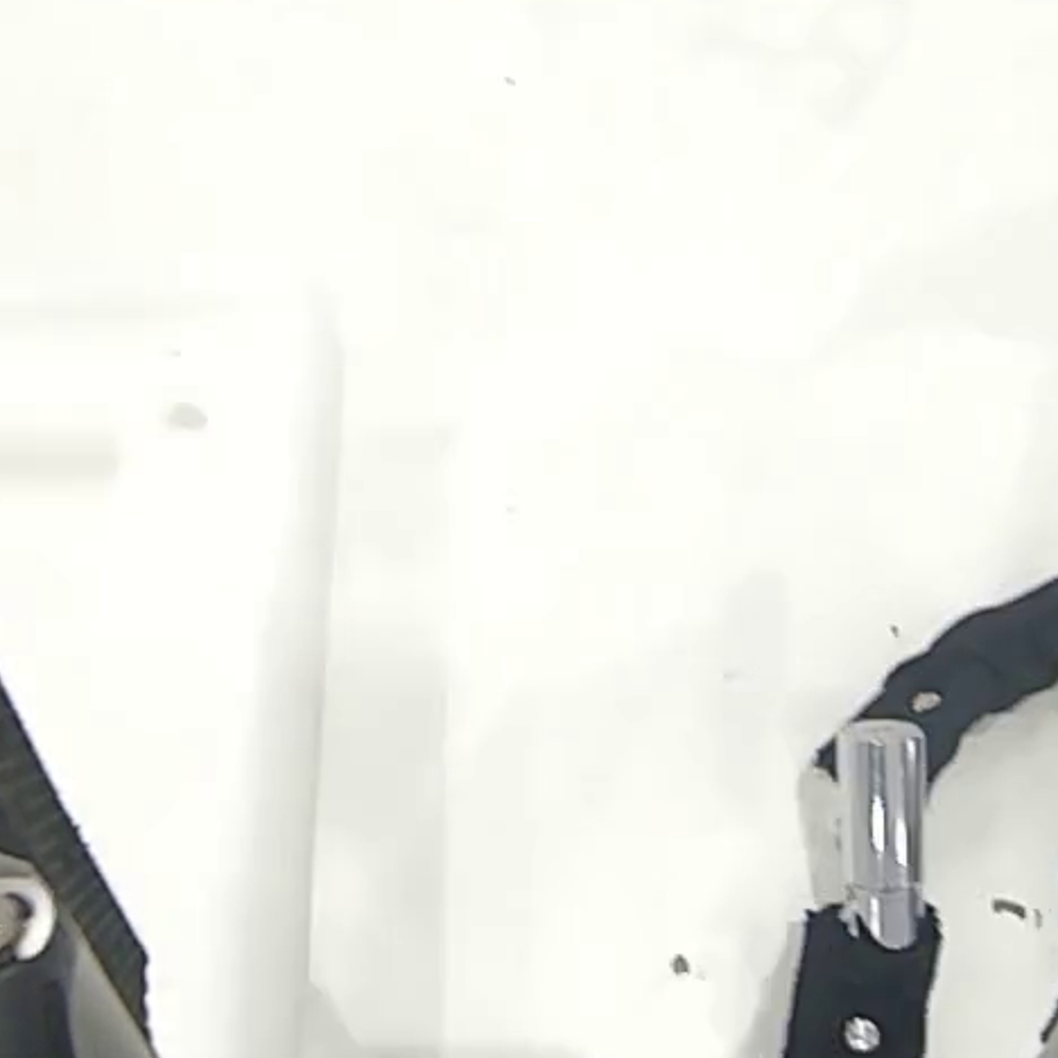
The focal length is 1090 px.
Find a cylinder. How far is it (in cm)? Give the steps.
Pixel: (882, 833)
Edge pixels: (880, 720), (880, 943)
Apparent size = 943 - 720 = 223 px
True size: about 5.0 cm
Depth = focal length * true size / apparent size = 1090 * 5.0 / 223 = 24.4 cm
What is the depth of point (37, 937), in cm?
8.4
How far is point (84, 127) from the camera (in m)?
0.371
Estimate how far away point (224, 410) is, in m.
0.288
